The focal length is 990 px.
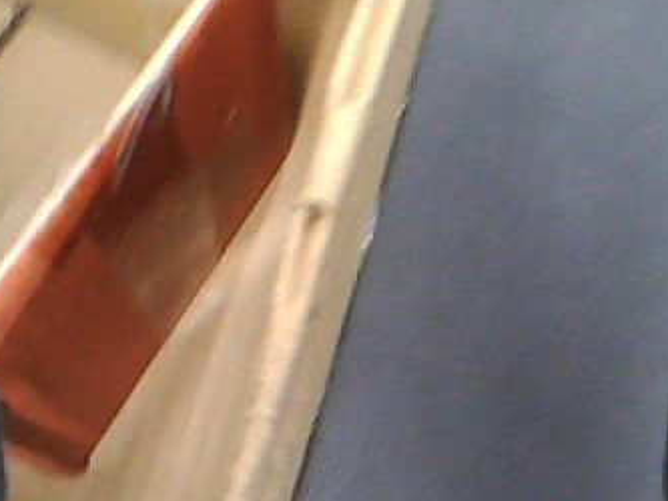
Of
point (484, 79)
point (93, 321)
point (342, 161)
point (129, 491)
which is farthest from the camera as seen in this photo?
point (484, 79)

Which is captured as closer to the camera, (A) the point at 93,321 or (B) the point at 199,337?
(A) the point at 93,321

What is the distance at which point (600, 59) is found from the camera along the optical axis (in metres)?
0.415

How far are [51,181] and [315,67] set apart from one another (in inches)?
4.56

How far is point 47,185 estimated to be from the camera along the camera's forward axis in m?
0.385

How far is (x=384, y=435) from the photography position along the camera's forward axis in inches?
14.45

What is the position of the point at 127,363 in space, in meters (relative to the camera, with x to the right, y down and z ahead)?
(-0.071, 0.039, 0.342)

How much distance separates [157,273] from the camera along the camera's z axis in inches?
12.85

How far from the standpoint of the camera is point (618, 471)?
36.1 cm

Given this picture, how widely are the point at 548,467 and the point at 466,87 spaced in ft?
0.511

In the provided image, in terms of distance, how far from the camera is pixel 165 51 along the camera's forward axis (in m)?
0.257

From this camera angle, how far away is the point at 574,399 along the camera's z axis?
0.370 m

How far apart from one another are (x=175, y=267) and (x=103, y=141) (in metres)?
0.103

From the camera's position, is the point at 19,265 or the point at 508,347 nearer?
the point at 19,265

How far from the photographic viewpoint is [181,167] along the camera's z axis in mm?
305

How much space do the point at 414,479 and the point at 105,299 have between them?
0.135 m

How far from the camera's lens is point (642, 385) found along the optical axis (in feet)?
1.217

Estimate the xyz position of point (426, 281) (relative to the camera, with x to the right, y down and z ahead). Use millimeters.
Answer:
(36, 12, 385)

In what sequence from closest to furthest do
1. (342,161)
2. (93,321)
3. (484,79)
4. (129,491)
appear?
(342,161)
(93,321)
(129,491)
(484,79)

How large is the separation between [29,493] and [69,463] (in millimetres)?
26

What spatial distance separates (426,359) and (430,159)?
83mm

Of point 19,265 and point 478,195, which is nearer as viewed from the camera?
point 19,265

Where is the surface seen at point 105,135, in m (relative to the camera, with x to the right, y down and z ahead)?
(-0.057, -0.029, 0.243)
